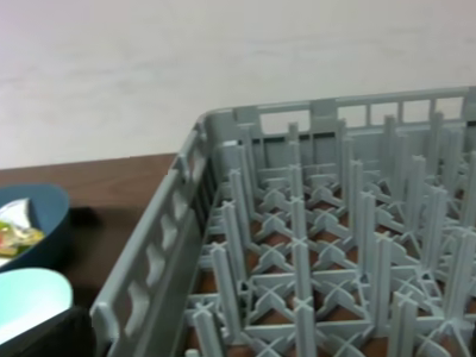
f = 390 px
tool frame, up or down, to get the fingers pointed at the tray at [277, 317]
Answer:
It's down.
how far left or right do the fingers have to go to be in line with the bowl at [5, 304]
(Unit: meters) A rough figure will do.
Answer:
Roughly 0.22 m left for the bowl at [5, 304].
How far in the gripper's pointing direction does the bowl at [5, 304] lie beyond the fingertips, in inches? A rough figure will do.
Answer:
7 in more.
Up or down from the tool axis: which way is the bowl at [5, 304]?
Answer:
Shift down.
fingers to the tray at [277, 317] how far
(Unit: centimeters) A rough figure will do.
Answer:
Distance is 22 cm.
